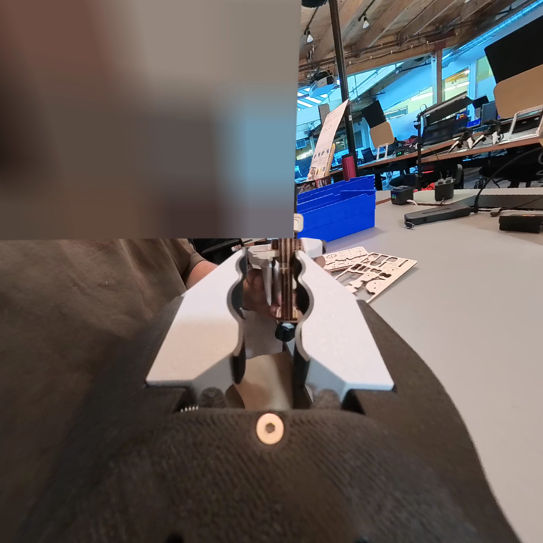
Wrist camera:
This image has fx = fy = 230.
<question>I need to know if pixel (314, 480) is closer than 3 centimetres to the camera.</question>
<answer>No.</answer>
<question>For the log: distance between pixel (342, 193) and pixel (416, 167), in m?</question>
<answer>2.043</answer>
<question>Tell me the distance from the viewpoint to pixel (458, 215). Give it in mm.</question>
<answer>552</answer>
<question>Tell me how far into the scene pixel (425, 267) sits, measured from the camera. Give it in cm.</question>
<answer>39.2</answer>
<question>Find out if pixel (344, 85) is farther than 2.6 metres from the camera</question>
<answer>No.</answer>
